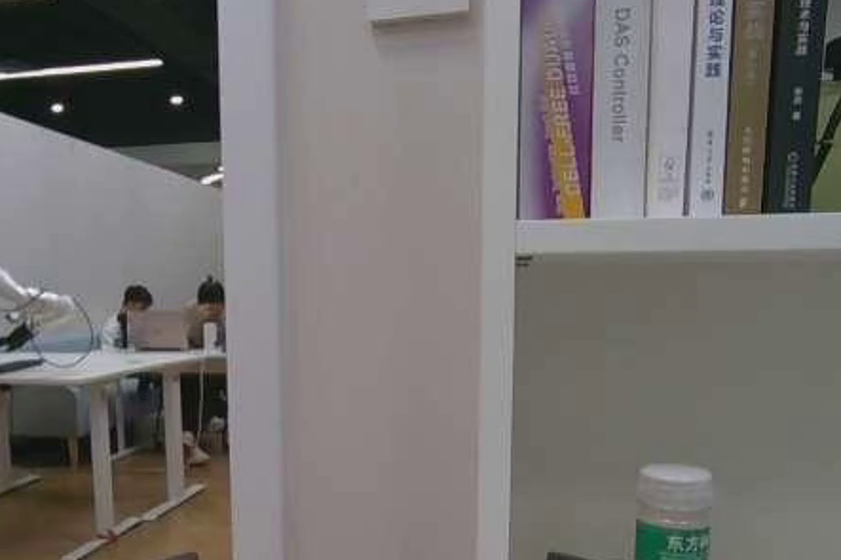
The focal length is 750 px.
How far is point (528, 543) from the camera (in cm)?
66.4
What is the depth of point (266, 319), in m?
0.70
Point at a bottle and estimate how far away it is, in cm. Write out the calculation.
Location: (676, 494)
Edges: (636, 527), (711, 531)
Size in the image = sqrt((711 - 636)^2 + (531 - 527)^2) = 75 px
Real size: about 4.2 cm
Depth = focal length * real size / size in the image = 750 * 4.2 / 75 = 42.0 cm
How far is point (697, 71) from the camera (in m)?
0.42
